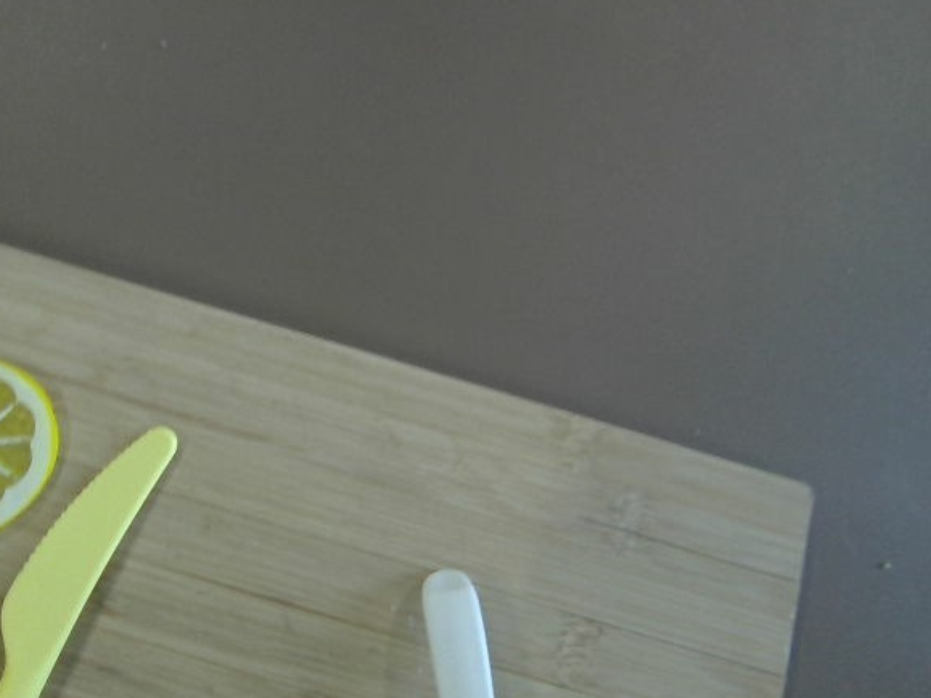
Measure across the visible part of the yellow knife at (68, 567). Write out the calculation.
Real span ≈ 2.1 cm
Edges: (36, 549), (95, 582)
Apparent span = √((95 - 36)² + (582 - 549)²) = 68 px
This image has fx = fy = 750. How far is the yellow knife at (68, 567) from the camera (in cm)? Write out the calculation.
Depth = focal length × real span / apparent span = 750 × 2.1 / 68 = 23.2 cm
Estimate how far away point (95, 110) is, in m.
0.278
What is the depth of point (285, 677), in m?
0.228
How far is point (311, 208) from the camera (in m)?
0.277
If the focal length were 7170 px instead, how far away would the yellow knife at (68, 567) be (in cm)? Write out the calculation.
Depth = focal length × real span / apparent span = 7170 × 2.1 / 68 = 221.4 cm
